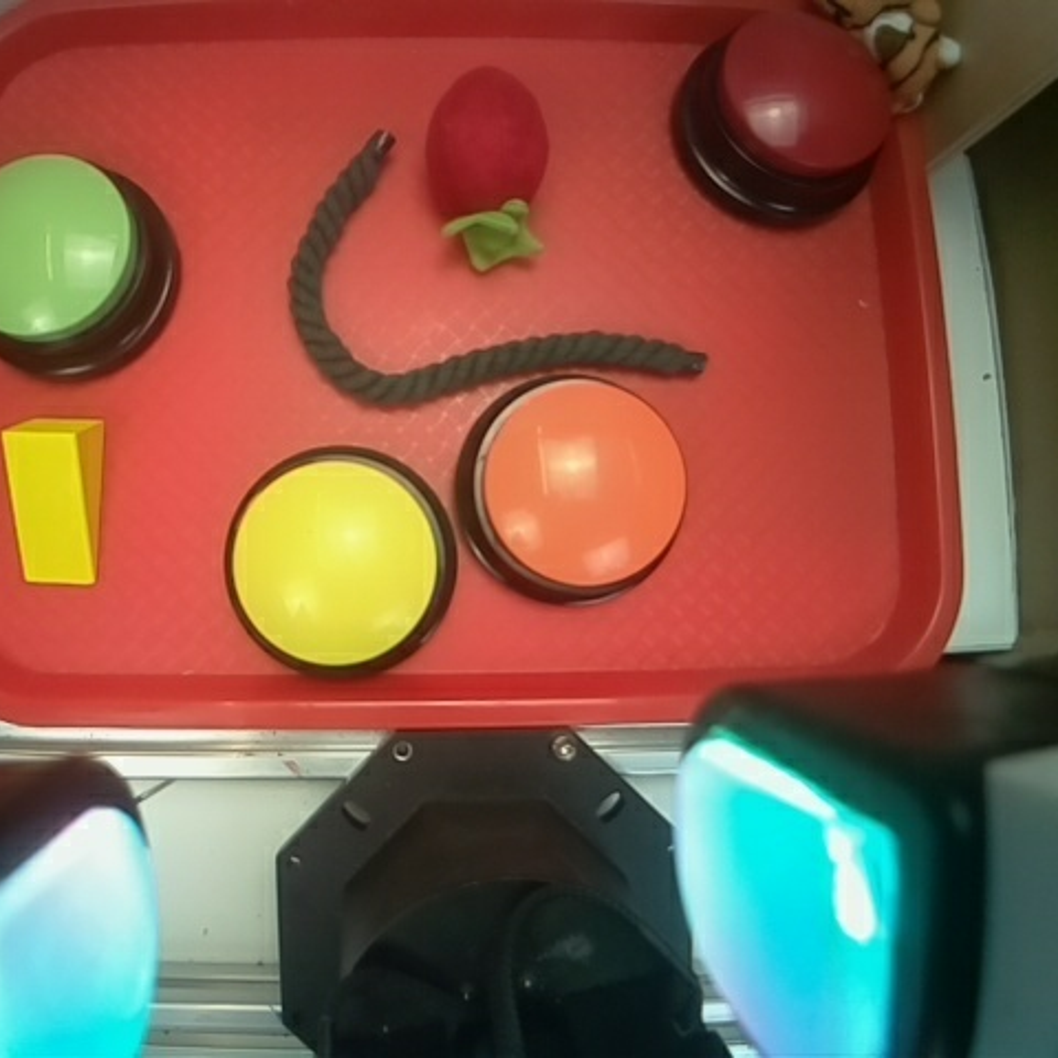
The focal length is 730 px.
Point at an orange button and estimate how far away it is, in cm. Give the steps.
Position in the image: (576, 488)
Edge pixels: (460, 502), (686, 477)
Size in the image = sqrt((686 - 460)**2 + (502 - 477)**2) = 227 px
Actual size ~ 7.9 cm
Distance = focal length * actual size / size in the image = 730 * 7.9 / 227 = 25.4 cm
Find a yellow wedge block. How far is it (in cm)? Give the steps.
Position in the image: (54, 497)
Edge pixels: (12, 502), (100, 502)
Size in the image = 100 - 12 = 88 px
Actual size ~ 3.1 cm
Distance = focal length * actual size / size in the image = 730 * 3.1 / 88 = 25.7 cm
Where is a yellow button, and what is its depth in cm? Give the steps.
Position in the image: (340, 560)
Edge pixels: (228, 562), (455, 562)
Size in the image = 455 - 228 = 227 px
Actual size ~ 7.9 cm
Distance = focal length * actual size / size in the image = 730 * 7.9 / 227 = 25.4 cm
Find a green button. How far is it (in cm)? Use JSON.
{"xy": [45, 247], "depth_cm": 25.0}
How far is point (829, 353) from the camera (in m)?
0.29
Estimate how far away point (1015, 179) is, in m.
0.28
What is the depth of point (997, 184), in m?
0.29
